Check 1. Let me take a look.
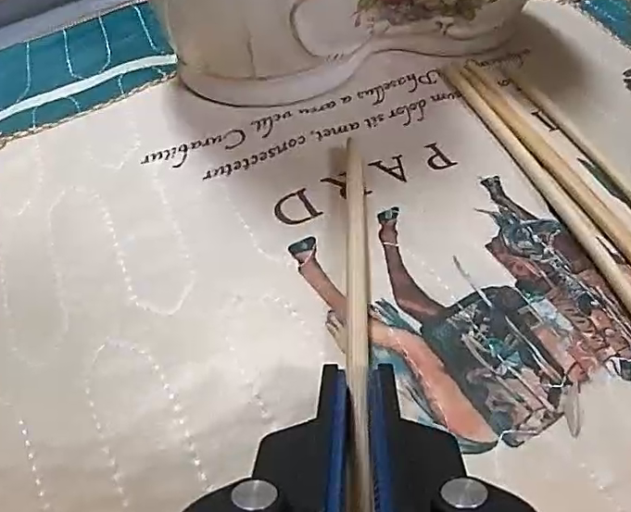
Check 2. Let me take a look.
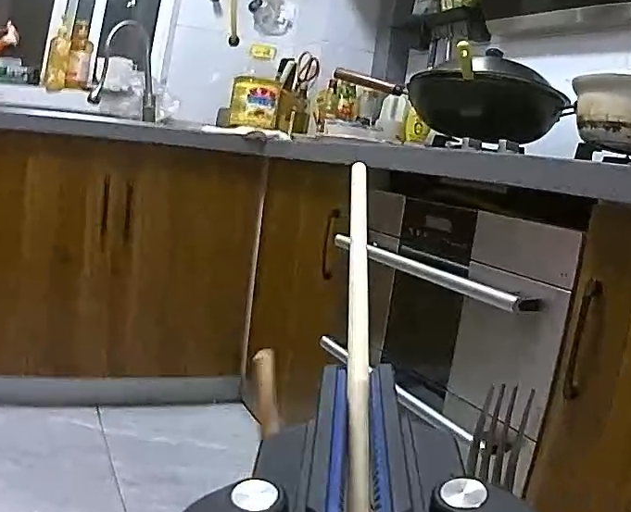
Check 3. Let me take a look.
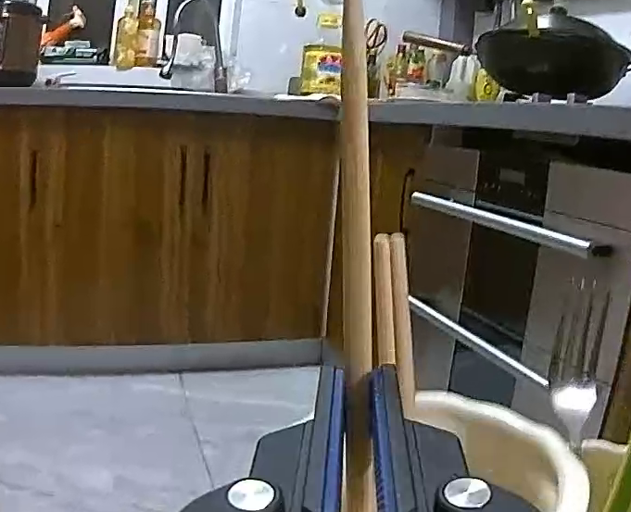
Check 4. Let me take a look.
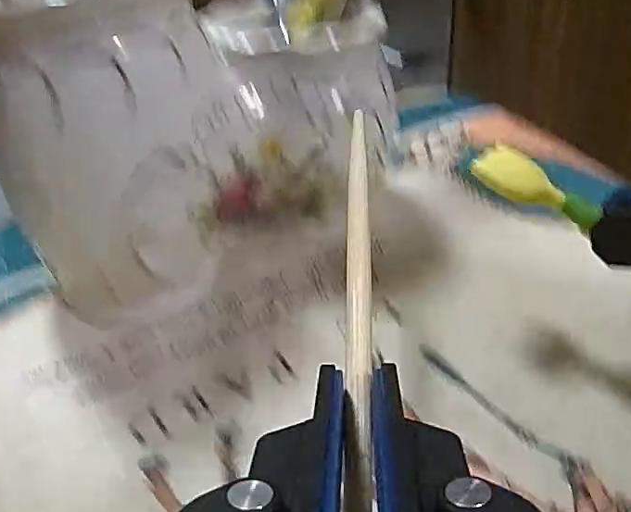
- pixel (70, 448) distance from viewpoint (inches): 6.8
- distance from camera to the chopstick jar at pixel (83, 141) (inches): 6.6
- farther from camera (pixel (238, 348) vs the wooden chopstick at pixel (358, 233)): pixel (238, 348)
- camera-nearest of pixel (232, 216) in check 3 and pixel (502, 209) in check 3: pixel (502, 209) in check 3
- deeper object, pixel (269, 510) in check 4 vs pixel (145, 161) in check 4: pixel (145, 161) in check 4
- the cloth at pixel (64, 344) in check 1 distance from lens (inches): 5.6
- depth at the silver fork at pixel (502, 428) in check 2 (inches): 29.6
